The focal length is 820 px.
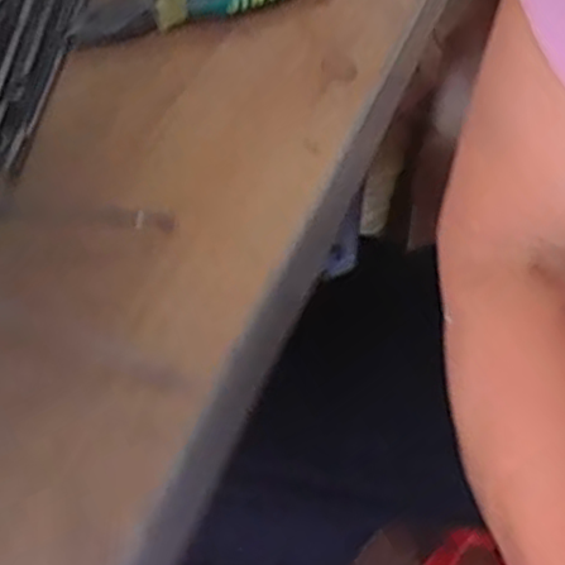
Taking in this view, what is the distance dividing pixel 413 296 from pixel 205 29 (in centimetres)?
18.2

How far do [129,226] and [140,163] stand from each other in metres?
0.045

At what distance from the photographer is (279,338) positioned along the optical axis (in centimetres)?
31.1

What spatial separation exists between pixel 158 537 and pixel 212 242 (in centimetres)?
13.0

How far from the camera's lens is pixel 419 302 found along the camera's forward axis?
426mm

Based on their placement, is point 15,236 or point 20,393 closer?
point 20,393

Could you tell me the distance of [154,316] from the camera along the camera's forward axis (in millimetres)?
316

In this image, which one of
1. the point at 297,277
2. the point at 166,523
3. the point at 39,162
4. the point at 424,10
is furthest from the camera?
the point at 424,10

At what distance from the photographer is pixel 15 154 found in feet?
1.209

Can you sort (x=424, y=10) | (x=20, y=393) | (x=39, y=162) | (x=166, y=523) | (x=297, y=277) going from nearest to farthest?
1. (x=166, y=523)
2. (x=20, y=393)
3. (x=297, y=277)
4. (x=39, y=162)
5. (x=424, y=10)

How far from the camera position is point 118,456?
0.275m

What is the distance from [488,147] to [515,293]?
0.057 metres

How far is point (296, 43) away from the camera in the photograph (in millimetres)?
437

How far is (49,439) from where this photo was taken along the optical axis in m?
0.278

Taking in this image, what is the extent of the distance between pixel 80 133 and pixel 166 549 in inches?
8.10

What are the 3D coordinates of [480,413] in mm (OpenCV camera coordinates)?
(70, 46, 290)

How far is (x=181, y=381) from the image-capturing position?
29.7cm

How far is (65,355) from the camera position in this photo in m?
0.302

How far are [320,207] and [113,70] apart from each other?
143mm

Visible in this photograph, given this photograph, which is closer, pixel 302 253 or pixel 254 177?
pixel 302 253

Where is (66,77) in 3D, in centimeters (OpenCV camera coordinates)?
(-10.9, -10.4, 41.0)

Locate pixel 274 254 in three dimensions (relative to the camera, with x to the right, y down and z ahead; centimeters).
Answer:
(-0.3, -1.2, 33.7)

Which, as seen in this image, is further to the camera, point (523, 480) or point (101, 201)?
point (101, 201)
